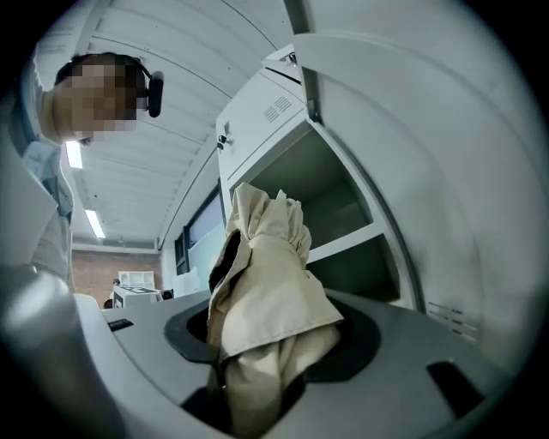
### Which of the two, the cream crumpled cloth at (268, 296) or point (185, 290), is further from the camera?
Of the cream crumpled cloth at (268, 296) and point (185, 290), the one sitting further away is point (185, 290).

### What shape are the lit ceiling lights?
They're long, narrow strips.

### What distance separates point (323, 249) from the camera?
The z-distance from the camera to point (323, 249) is 21.6 cm.

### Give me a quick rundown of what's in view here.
It's a fisheye view of a room with a ribbed white ceiling, lit strip lights and pale metal lockers. A beige piece of fabric is bunched up in the middle, in front of the lockers. A person with a blurred face and something dark worn on the head leans in from the left.

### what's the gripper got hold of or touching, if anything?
A piece of beige fabric

### How far does the camera sit from point (269, 122)?
As far as I can tell, point (269, 122) is 25.8 cm from the camera.

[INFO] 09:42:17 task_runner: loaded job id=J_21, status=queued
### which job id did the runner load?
J_21

